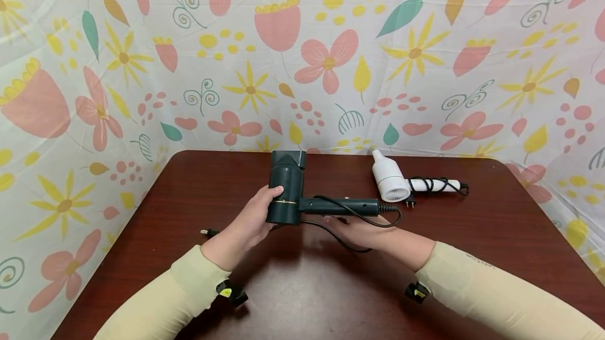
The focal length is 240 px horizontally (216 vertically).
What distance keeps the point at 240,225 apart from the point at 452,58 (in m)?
0.541

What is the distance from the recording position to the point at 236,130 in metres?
0.702

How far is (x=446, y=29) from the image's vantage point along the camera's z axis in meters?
0.464

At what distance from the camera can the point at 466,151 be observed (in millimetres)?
736

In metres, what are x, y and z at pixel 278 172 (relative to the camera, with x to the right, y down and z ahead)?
(-0.046, 0.005, 0.456)

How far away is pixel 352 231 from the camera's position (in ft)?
1.349

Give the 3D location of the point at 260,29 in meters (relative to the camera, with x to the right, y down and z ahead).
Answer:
(-0.083, -0.305, 0.476)

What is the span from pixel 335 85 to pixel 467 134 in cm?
39.5

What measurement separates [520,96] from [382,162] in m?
0.345

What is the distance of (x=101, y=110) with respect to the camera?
0.427m

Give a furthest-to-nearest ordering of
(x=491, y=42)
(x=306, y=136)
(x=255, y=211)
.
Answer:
(x=306, y=136), (x=491, y=42), (x=255, y=211)

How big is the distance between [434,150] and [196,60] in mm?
688

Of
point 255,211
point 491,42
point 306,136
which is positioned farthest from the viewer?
point 306,136

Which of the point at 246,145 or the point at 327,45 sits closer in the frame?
the point at 327,45

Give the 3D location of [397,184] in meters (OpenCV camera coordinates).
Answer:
(0.225, 0.038, 0.584)

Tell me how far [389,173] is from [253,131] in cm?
39.7

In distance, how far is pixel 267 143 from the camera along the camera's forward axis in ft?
2.435

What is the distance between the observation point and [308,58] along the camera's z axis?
522 mm

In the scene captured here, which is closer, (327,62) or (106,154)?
(106,154)

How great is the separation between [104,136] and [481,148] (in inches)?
36.54

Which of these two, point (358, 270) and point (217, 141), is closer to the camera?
point (358, 270)

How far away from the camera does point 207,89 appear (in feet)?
1.955

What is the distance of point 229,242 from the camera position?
1.259 ft
